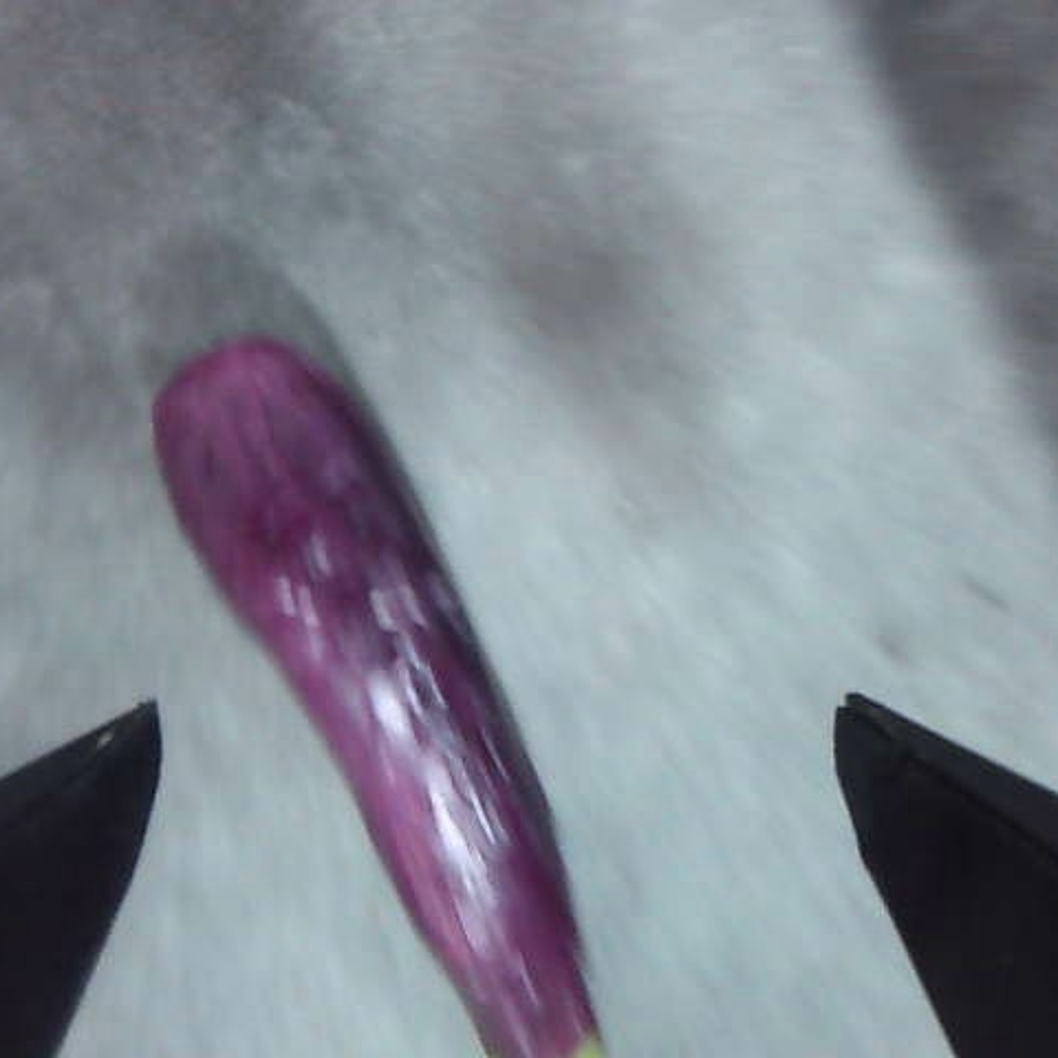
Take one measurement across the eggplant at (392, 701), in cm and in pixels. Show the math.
Real span ≈ 3.2 cm
Endpoints: (326, 741), (478, 652)
Span in pixels = √((478 - 326)² + (741 - 652)²) = 176 px
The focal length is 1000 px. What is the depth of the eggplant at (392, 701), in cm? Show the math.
Depth = focal length × real span / span in pixels = 1000 × 3.2 / 176 = 18.2 cm
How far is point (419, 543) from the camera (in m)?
0.189
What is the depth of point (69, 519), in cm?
20.1
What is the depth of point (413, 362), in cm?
20.9
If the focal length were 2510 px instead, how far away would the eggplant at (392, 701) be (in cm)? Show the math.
Depth = focal length × real span / span in pixels = 2510 × 3.2 / 176 = 45.6 cm
